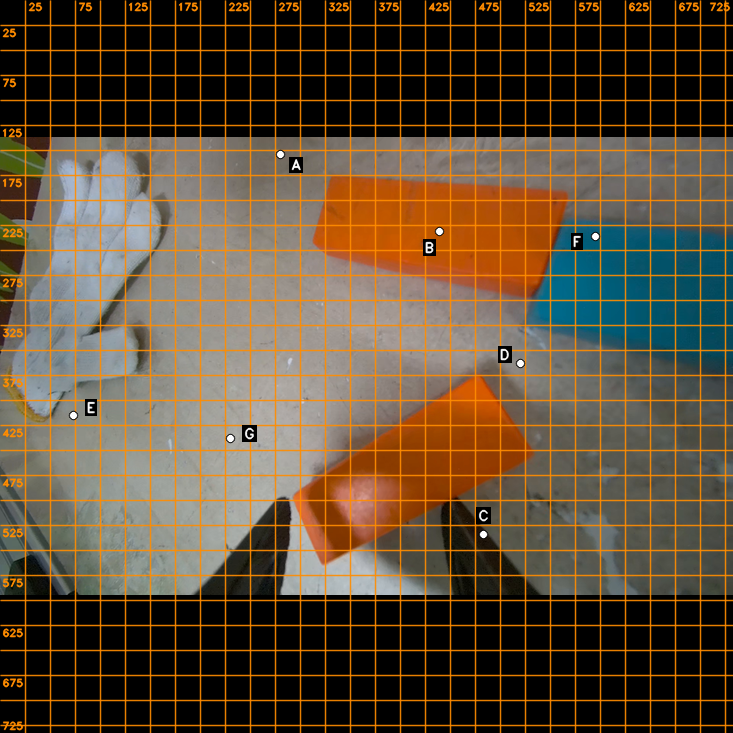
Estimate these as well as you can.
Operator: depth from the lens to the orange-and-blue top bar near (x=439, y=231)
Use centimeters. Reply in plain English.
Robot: That's 9.3 centimeters.
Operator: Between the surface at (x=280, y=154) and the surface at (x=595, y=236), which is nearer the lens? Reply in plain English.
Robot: The surface at (x=595, y=236) is in front.
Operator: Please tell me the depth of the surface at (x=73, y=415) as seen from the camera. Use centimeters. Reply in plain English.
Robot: That's 21.2 centimeters.
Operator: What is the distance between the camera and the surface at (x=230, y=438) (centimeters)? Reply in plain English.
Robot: Roughly 14.6 centimeters.
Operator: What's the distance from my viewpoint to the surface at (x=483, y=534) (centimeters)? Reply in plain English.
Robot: 7.5 centimeters, roughly.
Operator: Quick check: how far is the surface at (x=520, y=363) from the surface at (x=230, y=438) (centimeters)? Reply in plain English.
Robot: approx 14.8 centimeters
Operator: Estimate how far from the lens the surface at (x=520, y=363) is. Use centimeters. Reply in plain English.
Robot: Approximately 9.4 centimeters.
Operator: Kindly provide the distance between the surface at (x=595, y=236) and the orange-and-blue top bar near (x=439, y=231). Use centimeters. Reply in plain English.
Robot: 4.5 centimeters or so.
